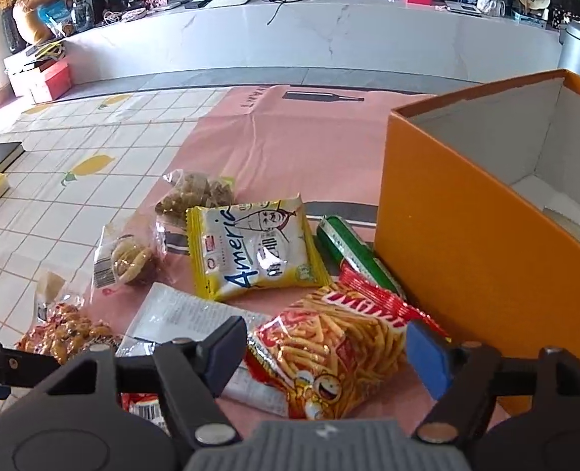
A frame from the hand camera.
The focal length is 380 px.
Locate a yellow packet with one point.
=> 253,248
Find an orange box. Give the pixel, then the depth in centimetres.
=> 526,279, 13.3 cm
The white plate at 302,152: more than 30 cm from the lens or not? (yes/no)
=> This photo doesn't show any white plate.
